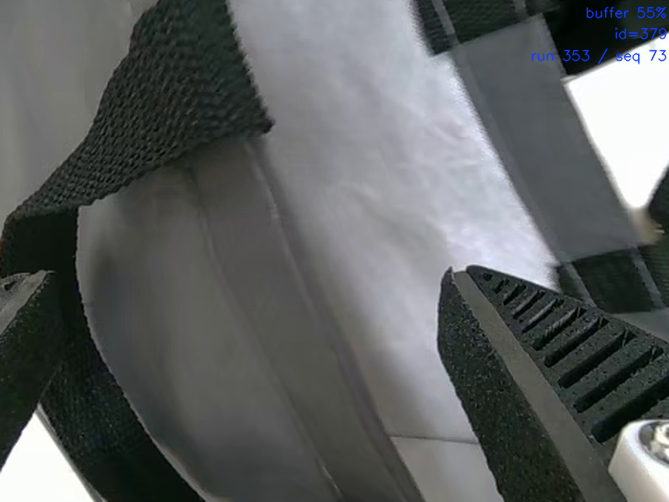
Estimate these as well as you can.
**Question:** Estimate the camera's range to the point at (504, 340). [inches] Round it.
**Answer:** roughly 4 inches

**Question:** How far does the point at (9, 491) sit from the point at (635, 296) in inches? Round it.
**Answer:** roughly 17 inches

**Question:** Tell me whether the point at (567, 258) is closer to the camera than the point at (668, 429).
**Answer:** no

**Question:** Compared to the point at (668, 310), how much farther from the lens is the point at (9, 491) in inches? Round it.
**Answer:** roughly 7 inches

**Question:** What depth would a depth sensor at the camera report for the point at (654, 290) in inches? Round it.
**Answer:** roughly 8 inches

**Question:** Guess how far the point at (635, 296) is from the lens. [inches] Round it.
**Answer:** roughly 8 inches

